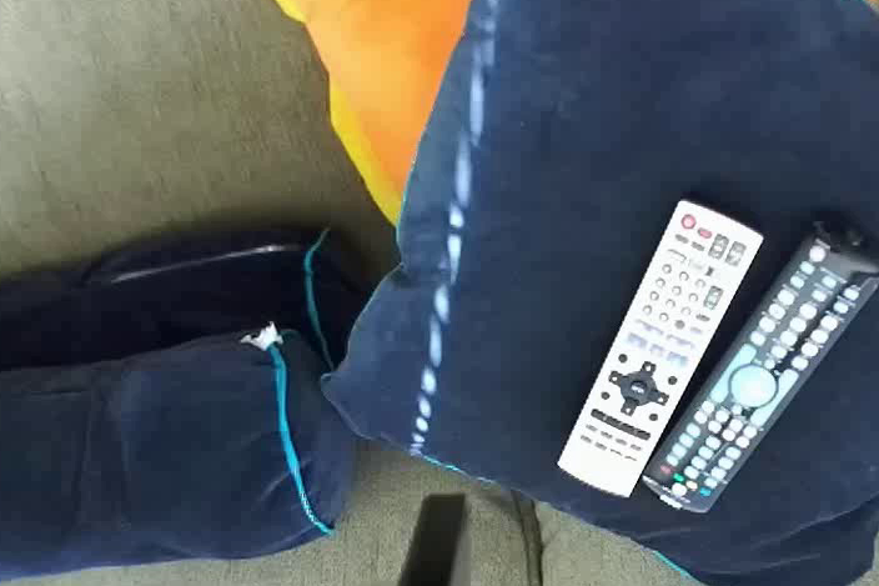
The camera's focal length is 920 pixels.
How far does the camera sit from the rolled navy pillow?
About 0.652 m
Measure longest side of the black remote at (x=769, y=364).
About 0.199 m
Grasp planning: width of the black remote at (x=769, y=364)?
About 0.046 m
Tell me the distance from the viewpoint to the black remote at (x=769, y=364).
About 0.529 m
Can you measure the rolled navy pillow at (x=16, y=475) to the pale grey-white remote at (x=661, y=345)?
About 0.466 m
